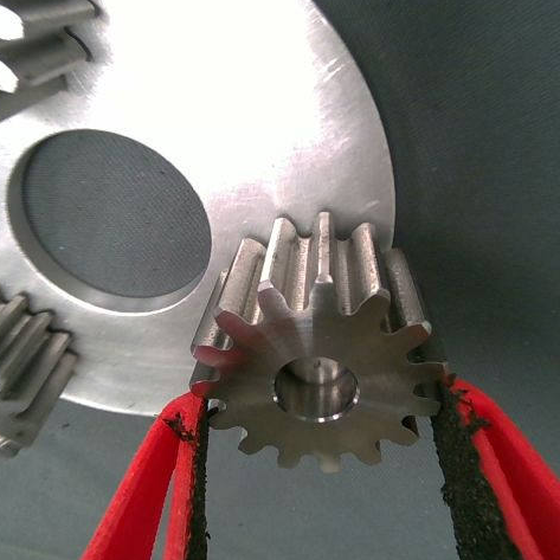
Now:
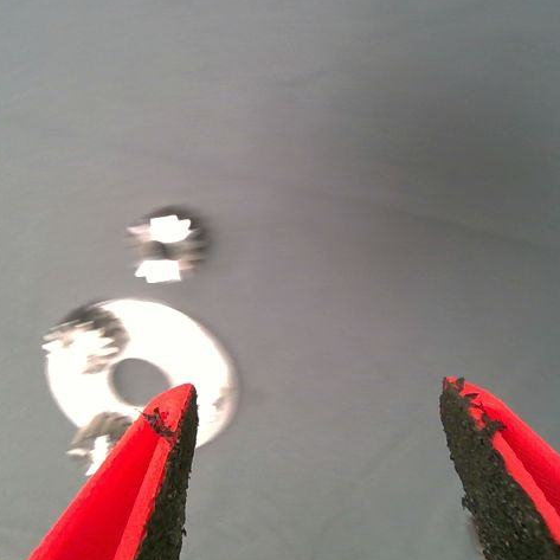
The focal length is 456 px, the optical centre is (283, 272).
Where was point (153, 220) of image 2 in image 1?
out of view
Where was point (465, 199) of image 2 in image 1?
out of view
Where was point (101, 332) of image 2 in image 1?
out of view
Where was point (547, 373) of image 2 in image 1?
out of view
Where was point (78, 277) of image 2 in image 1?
out of view
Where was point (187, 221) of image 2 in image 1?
out of view
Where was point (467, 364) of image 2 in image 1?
out of view
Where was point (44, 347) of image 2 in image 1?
out of view
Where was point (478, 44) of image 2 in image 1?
out of view
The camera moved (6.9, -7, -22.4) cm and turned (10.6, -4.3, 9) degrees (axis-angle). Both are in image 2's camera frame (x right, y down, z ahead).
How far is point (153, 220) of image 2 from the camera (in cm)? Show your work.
Same point in image 1: out of view, so can't triangulate
Estimated depth ≈ 28.6 cm
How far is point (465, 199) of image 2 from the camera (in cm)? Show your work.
Same point in image 1: out of view, so can't triangulate
Estimated depth ≈ 27.3 cm
